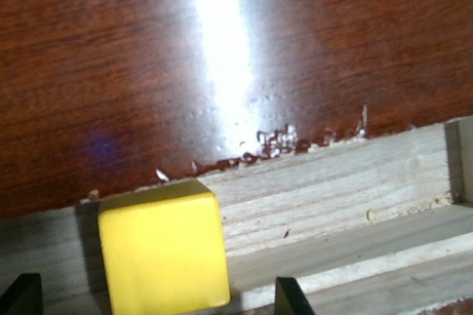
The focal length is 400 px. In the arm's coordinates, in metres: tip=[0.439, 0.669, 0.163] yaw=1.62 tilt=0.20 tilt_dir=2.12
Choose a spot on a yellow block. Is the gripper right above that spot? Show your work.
Yellow block: pixel (161, 233)
Spot straight below the gripper: (162, 286)
Gap right in the picture ≈ 0.000 m
Gap up in the picture ≈ 0.022 m
Picture right, in the arm's axes = (cos(yaw), sin(yaw)) = (cos(1.62), sin(1.62)) = (-0.049, 0.999)
Picture up, in the arm's axes = (-sin(yaw), cos(yaw)) = (-0.999, -0.049)
Move = gap right × picture right + gap up × picture up = 0.000 × (-0.049, 0.999) + 0.022 × (-0.999, -0.049) = (-0.022, -0.001) m
Goal = tip + move = (0.439, 0.669) + (-0.022, -0.001) = (0.417, 0.668) m
Length of the move = √((-0.022)² + (-0.001)²) = 0.022 m
Lined up (within 0.02 m)? 0.022 ≥ 0.02, so no
